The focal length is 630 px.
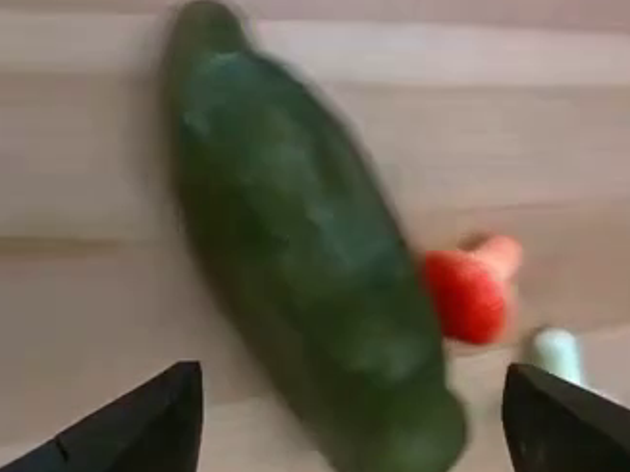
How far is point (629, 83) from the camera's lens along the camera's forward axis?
0.172 meters

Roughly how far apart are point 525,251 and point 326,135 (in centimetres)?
8.4

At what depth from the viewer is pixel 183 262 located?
0.441 feet

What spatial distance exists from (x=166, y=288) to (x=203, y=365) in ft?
0.076

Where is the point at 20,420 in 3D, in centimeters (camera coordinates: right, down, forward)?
(-6.5, 4.1, 13.1)

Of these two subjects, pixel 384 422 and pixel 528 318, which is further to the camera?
pixel 528 318

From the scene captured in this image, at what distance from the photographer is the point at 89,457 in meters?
0.066

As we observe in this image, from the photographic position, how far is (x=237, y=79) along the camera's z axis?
11.5cm

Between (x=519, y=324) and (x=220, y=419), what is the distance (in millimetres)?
94

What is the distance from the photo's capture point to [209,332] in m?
0.143

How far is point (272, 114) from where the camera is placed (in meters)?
0.115

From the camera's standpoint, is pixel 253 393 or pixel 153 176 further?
pixel 253 393

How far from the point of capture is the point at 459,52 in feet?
0.477

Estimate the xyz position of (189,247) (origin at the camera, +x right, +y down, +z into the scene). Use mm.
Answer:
(-27, 3, 134)

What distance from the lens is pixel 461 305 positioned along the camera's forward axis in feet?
0.491

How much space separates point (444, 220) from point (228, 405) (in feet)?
0.236

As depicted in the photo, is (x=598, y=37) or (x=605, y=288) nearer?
(x=598, y=37)
